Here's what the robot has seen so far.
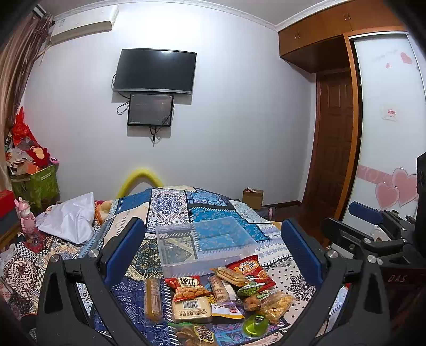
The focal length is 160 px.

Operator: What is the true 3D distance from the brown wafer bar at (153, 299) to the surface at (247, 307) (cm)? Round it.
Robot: Around 19 centimeters
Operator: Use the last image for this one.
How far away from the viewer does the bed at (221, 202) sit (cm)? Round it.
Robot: Around 80 centimeters
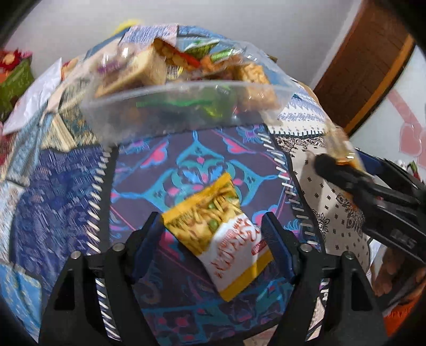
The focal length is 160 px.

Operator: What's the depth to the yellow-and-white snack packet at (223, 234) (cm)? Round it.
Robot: Around 12 centimeters
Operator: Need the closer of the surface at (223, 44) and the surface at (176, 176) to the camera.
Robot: The surface at (176, 176)
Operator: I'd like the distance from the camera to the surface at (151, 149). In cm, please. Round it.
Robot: Around 18 centimeters
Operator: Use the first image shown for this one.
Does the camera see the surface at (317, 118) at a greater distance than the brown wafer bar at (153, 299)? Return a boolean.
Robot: True
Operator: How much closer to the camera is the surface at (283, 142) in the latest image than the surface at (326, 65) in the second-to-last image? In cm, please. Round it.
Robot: 117 centimeters
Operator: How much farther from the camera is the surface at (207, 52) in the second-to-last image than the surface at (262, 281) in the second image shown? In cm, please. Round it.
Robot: 123 centimeters
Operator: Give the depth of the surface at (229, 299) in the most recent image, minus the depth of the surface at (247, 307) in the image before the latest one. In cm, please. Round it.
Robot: -12 centimeters
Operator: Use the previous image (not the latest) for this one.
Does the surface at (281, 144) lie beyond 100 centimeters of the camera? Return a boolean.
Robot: True
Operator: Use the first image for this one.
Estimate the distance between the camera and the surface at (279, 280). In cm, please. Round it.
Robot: Around 33 centimeters
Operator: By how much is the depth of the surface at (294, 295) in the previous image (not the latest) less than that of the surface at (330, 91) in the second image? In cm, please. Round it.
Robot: 118 centimeters
